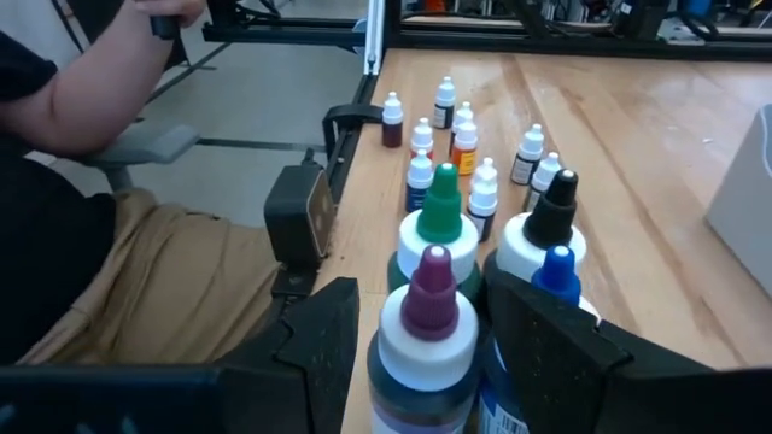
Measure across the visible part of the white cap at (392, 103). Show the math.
True span ≈ 2.7 cm
Opposite edges: (392, 92), (392, 124)
Apparent span = 124 - 92 = 32 px
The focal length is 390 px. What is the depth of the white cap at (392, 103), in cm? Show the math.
Depth = focal length * true span / apparent span = 390 * 2.7 / 32 = 32.9 cm
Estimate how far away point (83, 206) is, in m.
0.518
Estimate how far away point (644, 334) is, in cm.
21.4
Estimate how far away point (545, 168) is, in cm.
26.6
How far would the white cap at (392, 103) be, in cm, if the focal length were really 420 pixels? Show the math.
Depth = focal length * true span / apparent span = 420 * 2.7 / 32 = 35.4 cm
